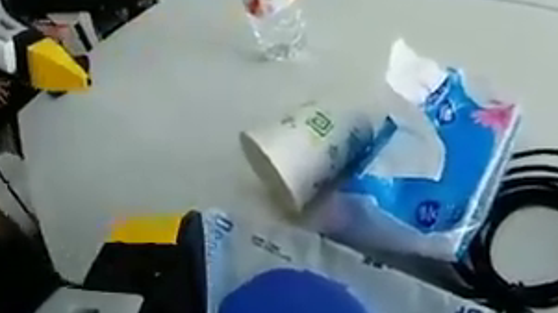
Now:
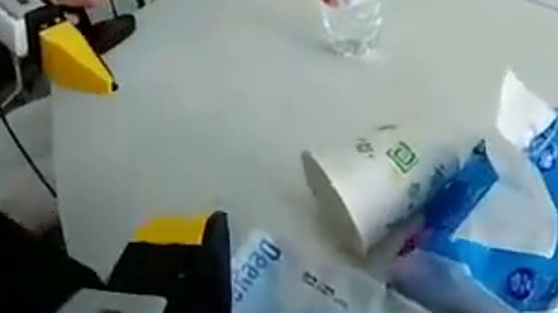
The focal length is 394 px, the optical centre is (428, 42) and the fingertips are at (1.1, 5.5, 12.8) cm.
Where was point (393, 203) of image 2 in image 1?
[316, 164]
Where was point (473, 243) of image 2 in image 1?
[377, 177]
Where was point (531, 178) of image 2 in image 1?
[424, 125]
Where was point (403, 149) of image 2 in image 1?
[319, 117]
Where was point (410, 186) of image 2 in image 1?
[329, 148]
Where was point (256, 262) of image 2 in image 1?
[214, 235]
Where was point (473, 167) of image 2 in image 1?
[384, 131]
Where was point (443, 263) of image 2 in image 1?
[357, 201]
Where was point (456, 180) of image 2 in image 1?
[370, 141]
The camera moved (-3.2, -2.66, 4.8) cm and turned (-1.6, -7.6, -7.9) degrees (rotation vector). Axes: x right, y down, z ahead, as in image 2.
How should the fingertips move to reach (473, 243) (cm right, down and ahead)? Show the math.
In image 1: (377, 177)
Lens distortion: too large to triangulate
Depth ~ 17.0 cm
Right of the camera ~ 2.2 cm
Down from the camera ~ 9.7 cm
Offset = (right, down, depth) - fingertips = (2.2, 9.7, 17.0) - (1.1, 5.5, 12.8) = (1.1, 4.2, 4.2) cm
Would closing now pinch that exact spot? no
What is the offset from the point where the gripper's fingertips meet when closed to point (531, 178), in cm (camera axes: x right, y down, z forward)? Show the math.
In image 1: (424, 125)
Lens distortion: too large to triangulate
Depth ~ 18.5 cm
Right of the camera ~ 5.2 cm
Down from the camera ~ 6.9 cm
Offset = (right, down, depth) - fingertips = (5.2, 6.9, 18.5) - (1.1, 5.5, 12.8) = (4.1, 1.4, 5.7) cm
Would closing now pinch that exact spot? no
